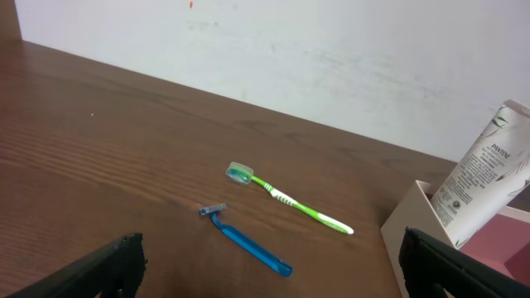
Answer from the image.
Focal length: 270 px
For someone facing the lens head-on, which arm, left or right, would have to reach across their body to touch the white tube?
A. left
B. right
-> B
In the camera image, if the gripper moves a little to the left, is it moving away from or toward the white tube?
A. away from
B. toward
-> A
